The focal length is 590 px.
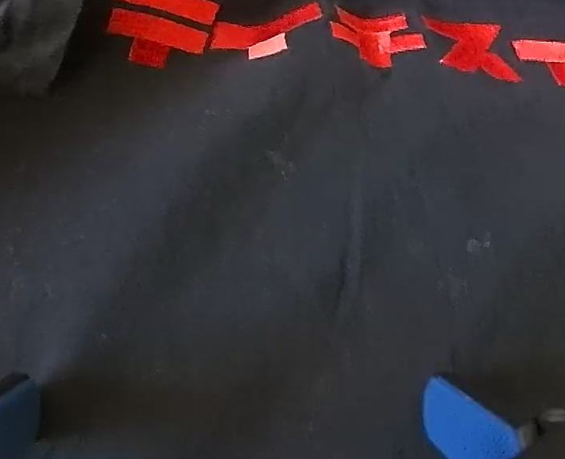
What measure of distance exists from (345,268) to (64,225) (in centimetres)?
8.2

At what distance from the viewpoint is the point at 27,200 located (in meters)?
0.17

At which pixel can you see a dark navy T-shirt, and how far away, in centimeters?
[259,211], 17.5 centimeters

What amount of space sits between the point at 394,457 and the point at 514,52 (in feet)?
0.56

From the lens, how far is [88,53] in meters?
0.18

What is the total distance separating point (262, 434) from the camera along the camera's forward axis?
143 mm

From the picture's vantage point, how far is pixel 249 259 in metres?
0.17

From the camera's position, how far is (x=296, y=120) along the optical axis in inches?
7.52

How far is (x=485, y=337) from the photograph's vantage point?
0.532 feet

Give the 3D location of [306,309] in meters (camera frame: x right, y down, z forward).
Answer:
(0.007, 0.022, 0.163)

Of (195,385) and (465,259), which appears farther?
(465,259)

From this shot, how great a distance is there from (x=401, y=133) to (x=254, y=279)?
0.07 metres

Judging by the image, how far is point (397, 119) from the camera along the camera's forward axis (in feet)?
0.65

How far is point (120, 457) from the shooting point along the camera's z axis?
0.13m

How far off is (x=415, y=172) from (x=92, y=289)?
0.350 feet

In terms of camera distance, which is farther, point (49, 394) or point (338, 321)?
point (338, 321)

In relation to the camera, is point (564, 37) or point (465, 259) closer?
point (465, 259)

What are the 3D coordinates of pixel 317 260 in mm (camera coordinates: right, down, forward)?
(10, 9, 171)
